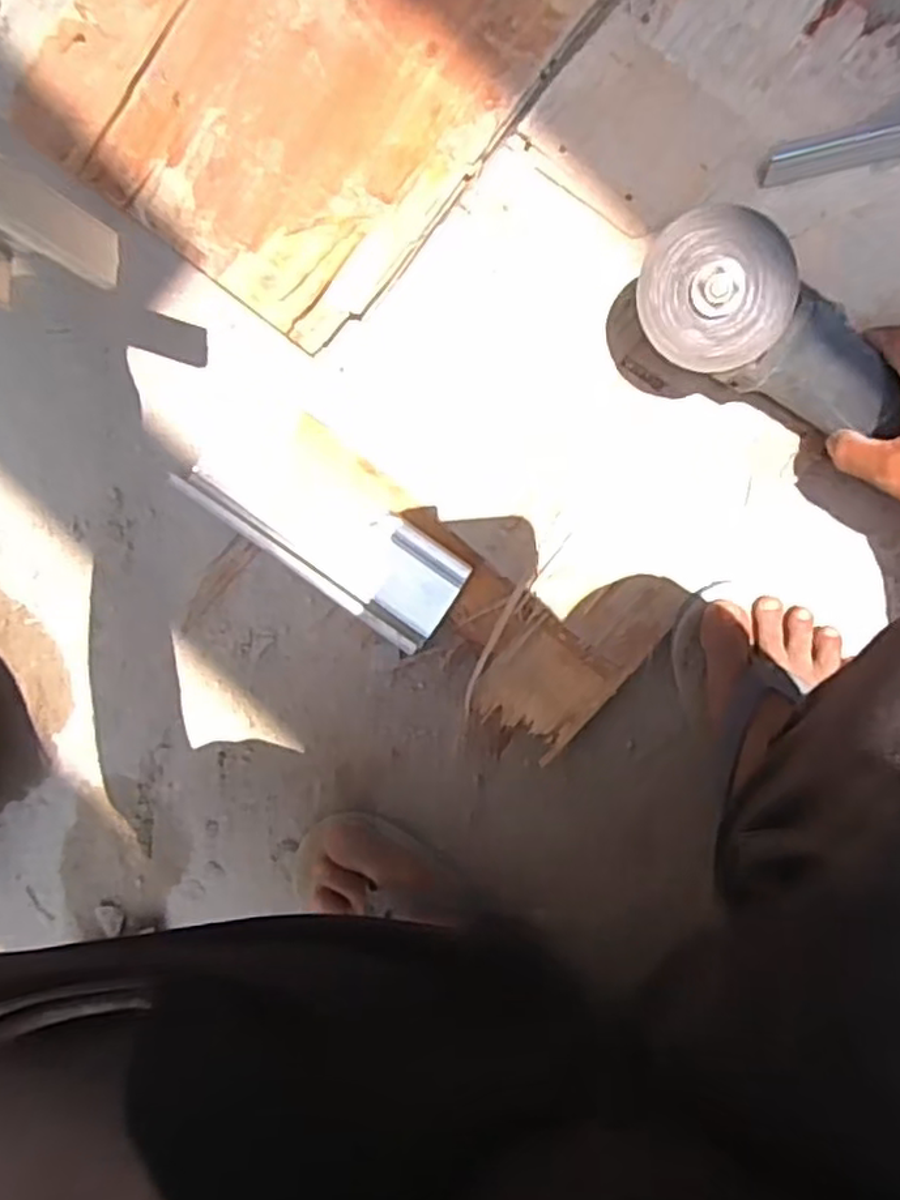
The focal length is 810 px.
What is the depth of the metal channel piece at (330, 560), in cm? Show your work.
Edge pixels: (198, 462), (438, 633)
Real span ≈ 20.9 cm
Apparent span = sqrt((438 - 198)^2 + (633 - 462)^2) = 295 px
Distance = focal length * real span / apparent span = 810 * 20.9 / 295 = 57.4 cm
